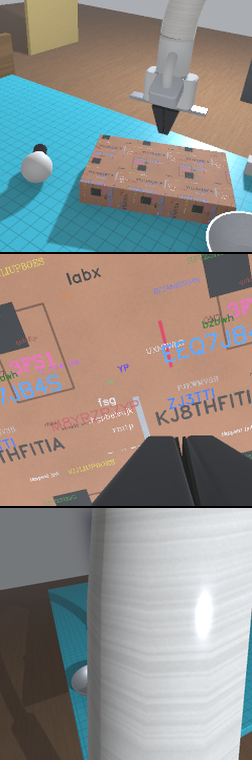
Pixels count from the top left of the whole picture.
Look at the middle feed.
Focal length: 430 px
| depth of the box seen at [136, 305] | 15.1 centimetres |
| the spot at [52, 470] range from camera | 17.7 centimetres |
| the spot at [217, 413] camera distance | 16.5 centimetres |
